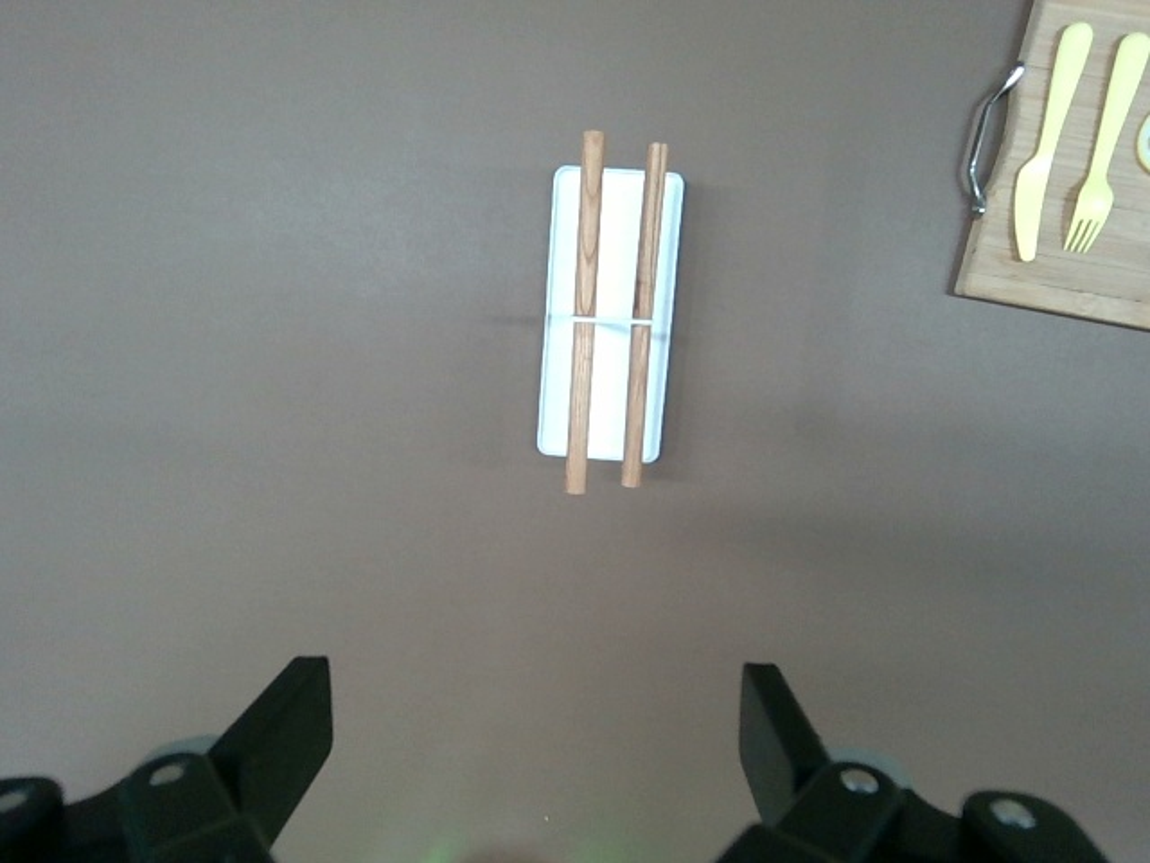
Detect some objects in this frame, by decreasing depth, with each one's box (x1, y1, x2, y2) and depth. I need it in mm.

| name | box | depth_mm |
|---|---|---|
| white rectangular tray | [537, 165, 685, 462] | 570 |
| wooden tray | [954, 0, 1150, 329] | 559 |
| yellow fork | [1064, 32, 1150, 254] | 543 |
| yellow knife | [1013, 22, 1092, 261] | 529 |
| wooden stick | [622, 142, 668, 487] | 470 |
| wooden stick | [566, 131, 606, 494] | 449 |

